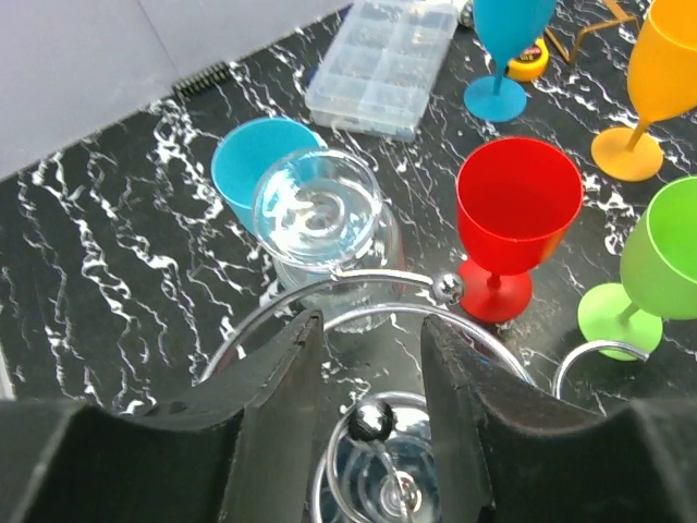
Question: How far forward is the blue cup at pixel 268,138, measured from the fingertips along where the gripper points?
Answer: roughly 23.3 centimetres

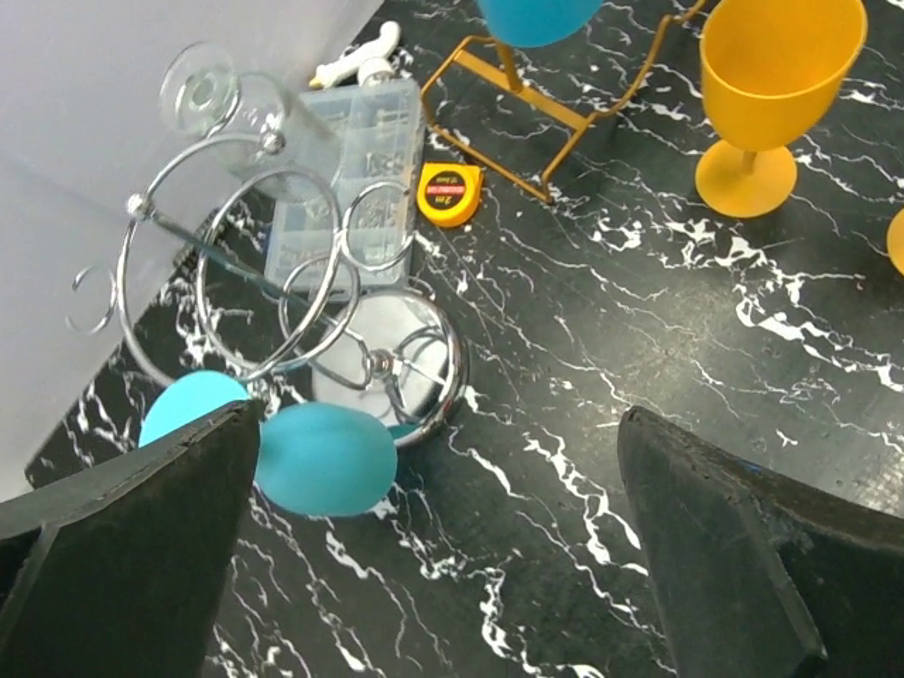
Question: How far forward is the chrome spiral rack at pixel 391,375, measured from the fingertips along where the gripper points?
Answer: roughly 24.1 centimetres

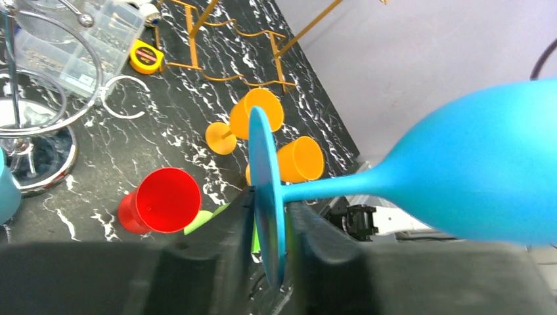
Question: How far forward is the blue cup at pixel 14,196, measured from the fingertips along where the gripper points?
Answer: roughly 8.5 centimetres

